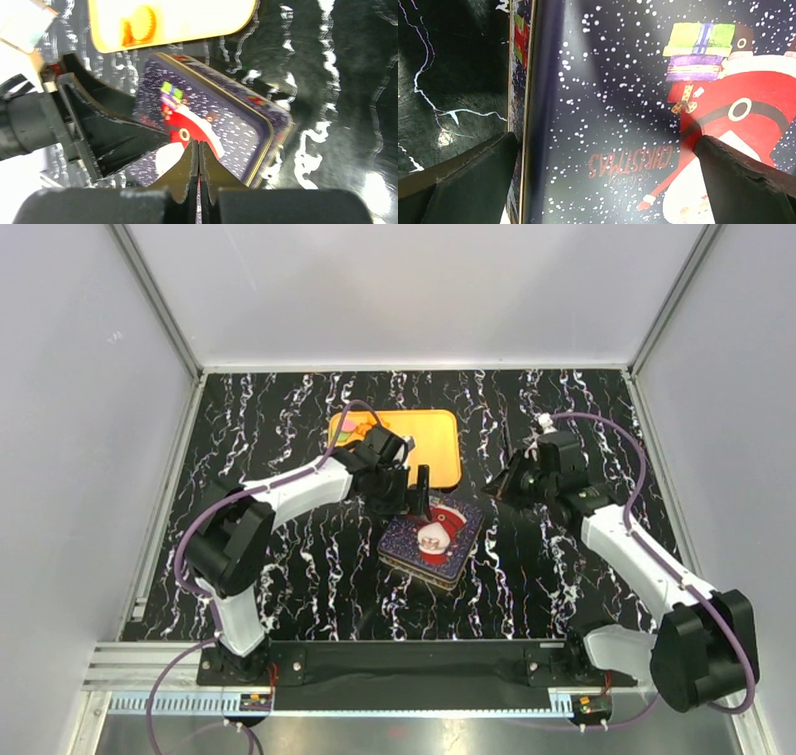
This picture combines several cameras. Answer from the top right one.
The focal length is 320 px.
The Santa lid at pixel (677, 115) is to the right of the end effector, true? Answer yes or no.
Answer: yes
